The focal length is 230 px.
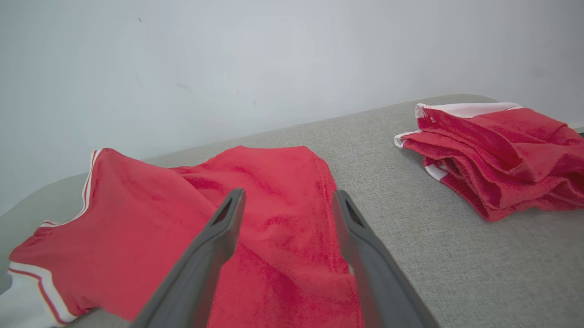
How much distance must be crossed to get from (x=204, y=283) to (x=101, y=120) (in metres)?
0.79

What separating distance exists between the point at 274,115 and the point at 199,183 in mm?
376

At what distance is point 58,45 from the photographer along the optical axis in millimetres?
513

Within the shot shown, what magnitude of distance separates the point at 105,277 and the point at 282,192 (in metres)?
0.20

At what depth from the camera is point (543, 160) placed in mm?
177

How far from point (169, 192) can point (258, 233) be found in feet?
0.49

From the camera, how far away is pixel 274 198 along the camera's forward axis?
0.777 ft

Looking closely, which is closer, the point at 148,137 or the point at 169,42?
the point at 169,42

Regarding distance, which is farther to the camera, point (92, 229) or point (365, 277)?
point (92, 229)

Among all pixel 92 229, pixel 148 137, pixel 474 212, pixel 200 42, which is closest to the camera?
pixel 474 212

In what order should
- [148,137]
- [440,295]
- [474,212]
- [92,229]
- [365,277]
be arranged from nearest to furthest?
[365,277], [440,295], [474,212], [92,229], [148,137]

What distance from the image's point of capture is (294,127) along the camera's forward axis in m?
0.42

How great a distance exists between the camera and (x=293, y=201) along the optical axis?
0.732 ft

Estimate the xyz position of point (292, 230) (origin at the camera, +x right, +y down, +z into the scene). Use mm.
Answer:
(0, 59, 198)

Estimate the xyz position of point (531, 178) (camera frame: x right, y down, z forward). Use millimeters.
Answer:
(183, 12, 165)

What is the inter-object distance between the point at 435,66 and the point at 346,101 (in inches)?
8.82

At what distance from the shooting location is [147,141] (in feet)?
2.23

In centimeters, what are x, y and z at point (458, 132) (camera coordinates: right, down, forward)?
(16.1, -3.0, 21.6)

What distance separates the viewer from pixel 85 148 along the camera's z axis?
0.70 meters

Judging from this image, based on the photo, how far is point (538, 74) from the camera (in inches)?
21.56

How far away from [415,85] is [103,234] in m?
0.69

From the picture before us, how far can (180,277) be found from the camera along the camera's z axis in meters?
0.06

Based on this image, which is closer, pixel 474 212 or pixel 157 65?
pixel 474 212
